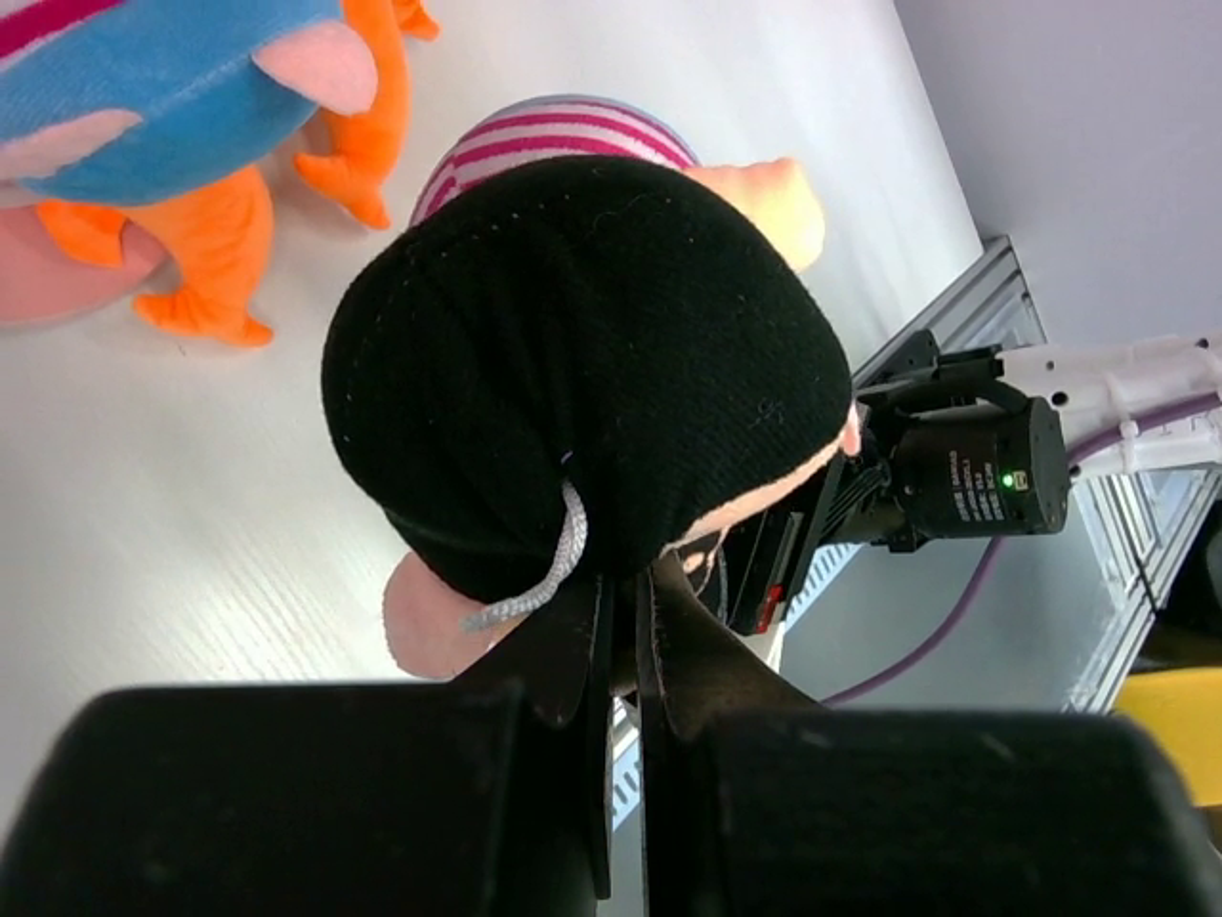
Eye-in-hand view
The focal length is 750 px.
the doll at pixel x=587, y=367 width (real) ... 0.087 m
